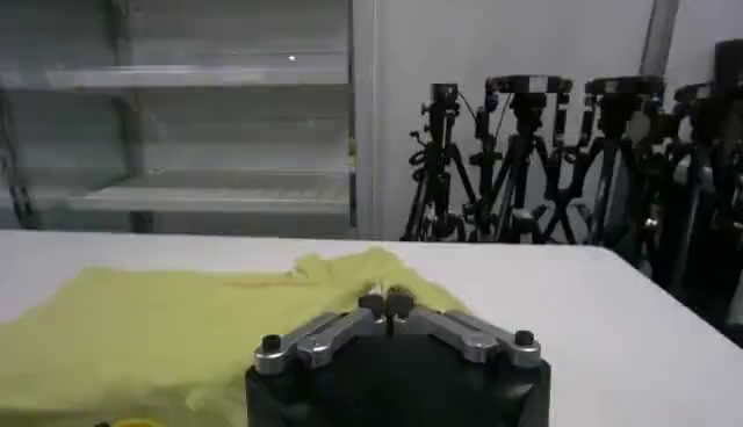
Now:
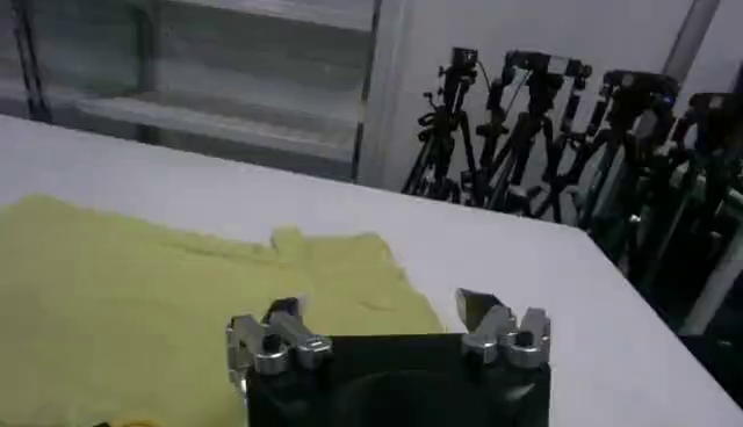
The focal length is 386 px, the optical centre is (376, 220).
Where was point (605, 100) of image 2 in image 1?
[591, 109]
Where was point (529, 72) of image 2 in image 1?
[511, 95]
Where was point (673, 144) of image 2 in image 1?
[669, 140]
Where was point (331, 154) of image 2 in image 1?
[327, 209]
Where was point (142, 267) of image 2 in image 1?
[133, 384]
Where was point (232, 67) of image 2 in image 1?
[217, 140]
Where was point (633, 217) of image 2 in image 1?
[648, 221]
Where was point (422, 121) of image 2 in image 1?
[413, 160]
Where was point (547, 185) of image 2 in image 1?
[551, 202]
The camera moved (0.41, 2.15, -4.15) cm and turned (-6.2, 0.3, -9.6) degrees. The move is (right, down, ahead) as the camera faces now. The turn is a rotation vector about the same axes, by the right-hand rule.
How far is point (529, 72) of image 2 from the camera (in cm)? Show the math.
Same point in image 1: (511, 95)
Lens distortion: small
Without the rotation = (511, 95) rotated by (6.2, -0.3, 9.6) degrees = (537, 73)
Disparity in x = 537 - 529 = 8 px, too small to triangulate
Depth by eye ≈ 118.8 cm
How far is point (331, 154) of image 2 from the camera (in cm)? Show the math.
Same point in image 1: (327, 209)
Lens distortion: small
Without the rotation = (327, 209) rotated by (6.2, -0.3, 9.6) degrees = (331, 159)
Disparity in y = 159 - 154 = 5 px, too small to triangulate
Depth by eye ≈ 114.1 cm
